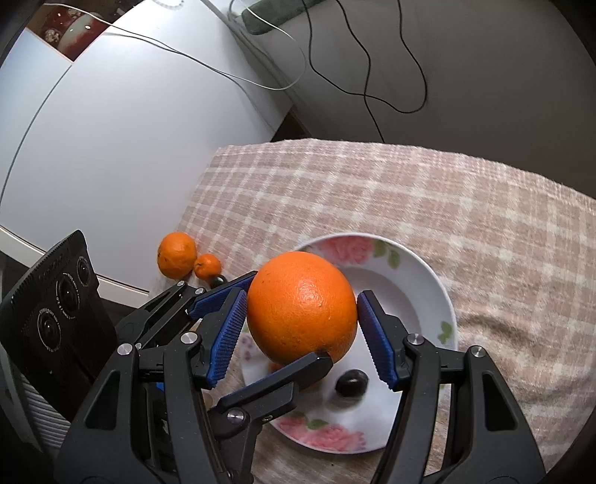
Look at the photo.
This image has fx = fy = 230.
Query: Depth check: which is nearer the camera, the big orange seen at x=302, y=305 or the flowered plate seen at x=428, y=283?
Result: big orange
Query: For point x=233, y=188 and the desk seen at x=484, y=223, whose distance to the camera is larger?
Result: point x=233, y=188
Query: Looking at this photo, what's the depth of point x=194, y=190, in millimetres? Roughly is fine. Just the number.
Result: 422
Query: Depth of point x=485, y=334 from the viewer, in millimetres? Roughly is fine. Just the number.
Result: 118
